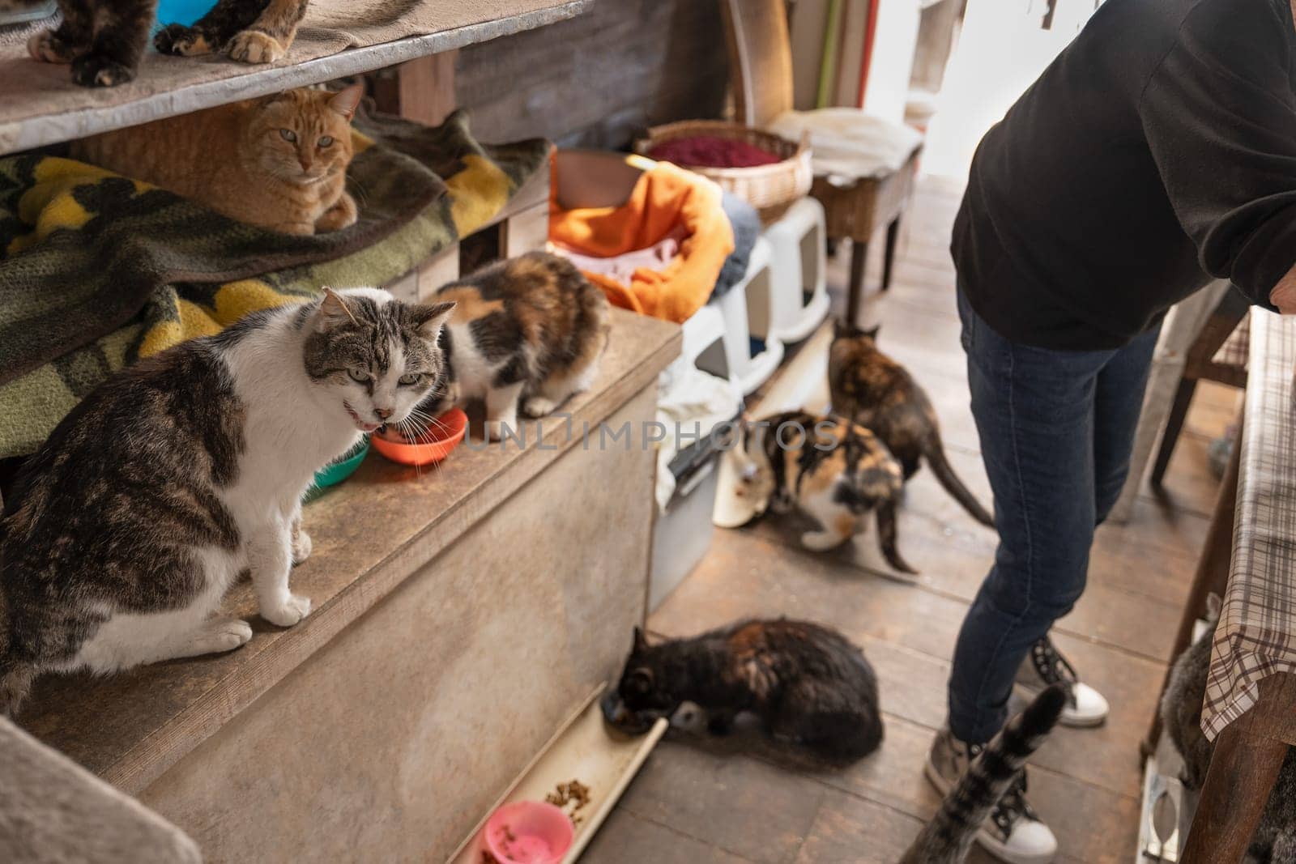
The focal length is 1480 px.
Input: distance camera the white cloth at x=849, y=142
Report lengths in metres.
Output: It's about 3.984m away.
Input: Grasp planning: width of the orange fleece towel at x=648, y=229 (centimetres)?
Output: roughly 40.1cm
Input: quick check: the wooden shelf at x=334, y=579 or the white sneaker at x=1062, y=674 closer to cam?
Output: The nearer one is the wooden shelf.
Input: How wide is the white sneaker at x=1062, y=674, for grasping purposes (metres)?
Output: The white sneaker at x=1062, y=674: about 0.097m.
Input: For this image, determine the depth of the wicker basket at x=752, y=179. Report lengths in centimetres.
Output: Depth: 348.8cm.
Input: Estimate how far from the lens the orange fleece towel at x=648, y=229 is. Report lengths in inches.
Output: Estimated at 128.4in.
